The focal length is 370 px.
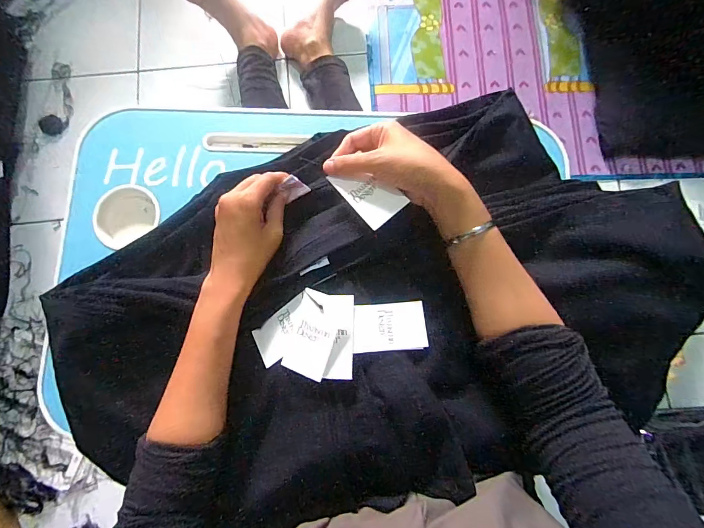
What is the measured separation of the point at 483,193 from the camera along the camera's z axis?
401 millimetres

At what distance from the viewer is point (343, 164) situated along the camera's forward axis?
36.2 centimetres

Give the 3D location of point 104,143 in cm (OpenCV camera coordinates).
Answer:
(-30.0, -14.6, 43.1)

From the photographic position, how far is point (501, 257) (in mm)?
334

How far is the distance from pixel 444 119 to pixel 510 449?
339 mm

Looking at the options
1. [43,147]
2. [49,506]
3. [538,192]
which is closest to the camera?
[538,192]

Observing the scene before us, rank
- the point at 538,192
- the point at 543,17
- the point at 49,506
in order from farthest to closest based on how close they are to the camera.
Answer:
the point at 543,17, the point at 49,506, the point at 538,192

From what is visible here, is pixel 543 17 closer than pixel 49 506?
No

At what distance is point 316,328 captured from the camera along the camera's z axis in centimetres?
35.2

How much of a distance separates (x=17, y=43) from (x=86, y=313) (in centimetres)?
71.1

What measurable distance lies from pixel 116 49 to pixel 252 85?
1.101 feet

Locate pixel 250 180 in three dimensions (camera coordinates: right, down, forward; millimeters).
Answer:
(-105, -85, 370)

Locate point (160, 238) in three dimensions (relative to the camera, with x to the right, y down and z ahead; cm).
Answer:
(-21.9, -2.9, 40.6)

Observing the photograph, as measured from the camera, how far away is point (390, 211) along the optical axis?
35.5cm

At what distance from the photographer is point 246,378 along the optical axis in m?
0.361

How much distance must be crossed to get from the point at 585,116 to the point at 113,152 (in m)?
0.798

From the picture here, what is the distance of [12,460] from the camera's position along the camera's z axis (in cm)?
56.7

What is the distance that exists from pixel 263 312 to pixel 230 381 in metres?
0.076

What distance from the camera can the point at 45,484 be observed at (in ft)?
1.827

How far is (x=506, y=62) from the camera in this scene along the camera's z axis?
739 mm

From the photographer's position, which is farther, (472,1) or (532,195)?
(472,1)

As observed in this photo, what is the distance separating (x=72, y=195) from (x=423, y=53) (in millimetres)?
663
